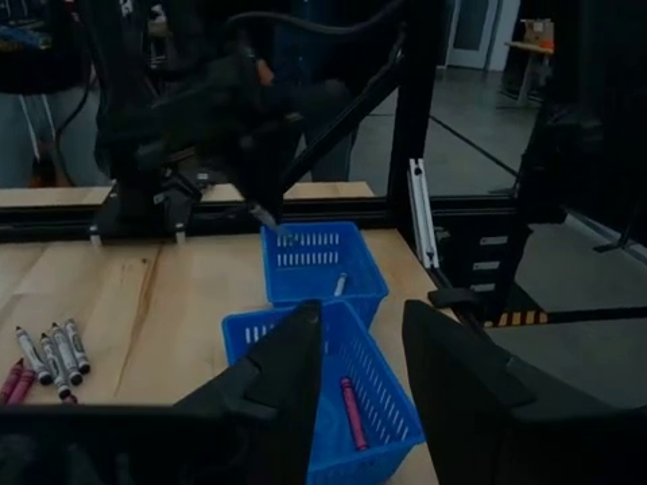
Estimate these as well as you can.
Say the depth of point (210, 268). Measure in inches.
21.0 in
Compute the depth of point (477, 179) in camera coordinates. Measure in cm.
312.3 cm
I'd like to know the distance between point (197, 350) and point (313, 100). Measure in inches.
9.8 in
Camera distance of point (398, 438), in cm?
29.9 cm
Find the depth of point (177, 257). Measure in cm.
55.2 cm
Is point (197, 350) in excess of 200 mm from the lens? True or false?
true
